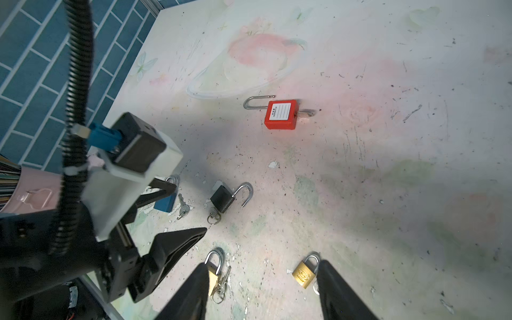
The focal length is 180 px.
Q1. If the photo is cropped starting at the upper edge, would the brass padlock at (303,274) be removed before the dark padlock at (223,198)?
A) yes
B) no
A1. B)

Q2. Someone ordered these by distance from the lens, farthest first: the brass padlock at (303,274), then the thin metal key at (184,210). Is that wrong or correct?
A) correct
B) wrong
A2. B)

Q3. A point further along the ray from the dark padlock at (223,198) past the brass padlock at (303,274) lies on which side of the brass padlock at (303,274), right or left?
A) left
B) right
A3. B)

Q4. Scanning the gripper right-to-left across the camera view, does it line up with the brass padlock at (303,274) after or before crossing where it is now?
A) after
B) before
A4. B)

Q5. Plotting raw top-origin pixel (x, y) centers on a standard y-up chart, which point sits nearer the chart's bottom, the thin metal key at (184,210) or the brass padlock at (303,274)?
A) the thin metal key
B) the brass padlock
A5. A)

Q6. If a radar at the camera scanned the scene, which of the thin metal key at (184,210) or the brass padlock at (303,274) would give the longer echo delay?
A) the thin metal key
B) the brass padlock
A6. A)

